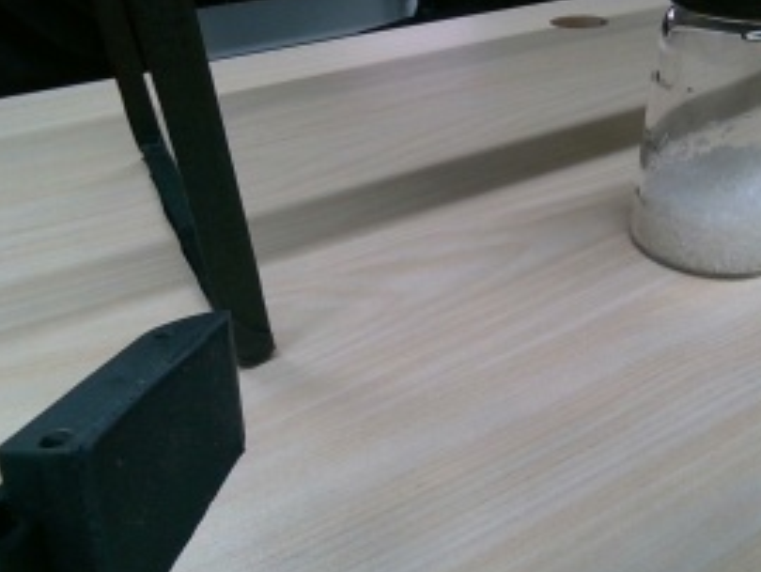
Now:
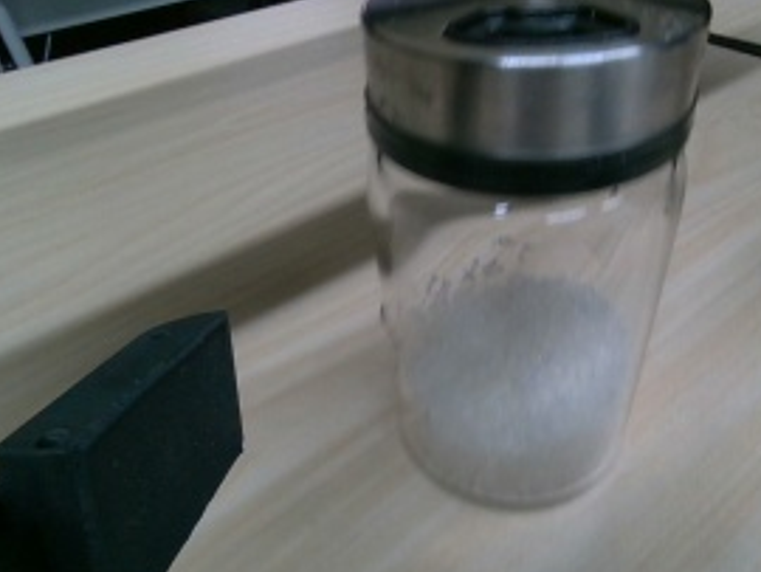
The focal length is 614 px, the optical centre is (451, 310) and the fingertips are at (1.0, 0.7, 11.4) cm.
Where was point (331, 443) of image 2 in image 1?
[582, 242]
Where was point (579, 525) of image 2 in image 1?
out of view
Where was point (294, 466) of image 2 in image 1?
[558, 252]
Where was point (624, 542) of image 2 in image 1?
out of view
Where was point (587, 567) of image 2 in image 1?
out of view
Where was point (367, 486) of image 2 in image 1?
[611, 262]
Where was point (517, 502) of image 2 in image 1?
[719, 273]
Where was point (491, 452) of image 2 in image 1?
[706, 227]
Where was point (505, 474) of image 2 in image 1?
[714, 247]
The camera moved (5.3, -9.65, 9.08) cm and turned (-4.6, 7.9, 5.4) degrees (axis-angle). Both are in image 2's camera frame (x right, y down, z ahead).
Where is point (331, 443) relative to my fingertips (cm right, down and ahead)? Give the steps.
Same point in image 1: (582, 242)
Lens distortion: small
Corrected for the turn = (582, 242) rotated by (4.6, -7.9, -5.4) degrees = (487, 185)
Disparity in y = 185 - 443 = -258 px
Pixels from centre = 185 - 310 = -125 px
Depth = (focal length × move down - pixels from centre × move ahead) / disparity = (614 × (-9.65) - (-125) × 9.08) / (-258) = (-5925.1 - (-1135)) / (-258) = -4790.1 / (-258) = 18.6 cm
Right of the camera = (x - centre x) × depth / focal length = (331 - 451) × 18.6 / 614 = -3.6 cm
Down from the camera = (y - centre y) × depth / focal length = (443 - 310) × 18.6 / 614 = 4.0 cm
From the fingertips = (right, down, depth) - fingertips = (-3.6, 4.0, 18.6) - (1.0, 0.7, 11.4) = (-4.6, 3.3, 7.2) cm
Between the fingers? no
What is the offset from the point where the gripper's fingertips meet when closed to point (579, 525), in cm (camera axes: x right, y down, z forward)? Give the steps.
Same point in image 1: out of view, so can't triangulate
Estimated depth ≈ 16.5 cm
Right of the camera = (x - centre x) × depth / focal length = (579 - 451) × 16.5 / 614 = 3.4 cm
Down from the camera = (y - centre y) × depth / focal length = (525 - 310) × 16.5 / 614 = 5.8 cm
From the fingertips = (right, down, depth) - fingertips = (3.4, 5.8, 16.5) - (1.0, 0.7, 11.4) = (2.4, 5.1, 5.1) cm
Between the fingers? no
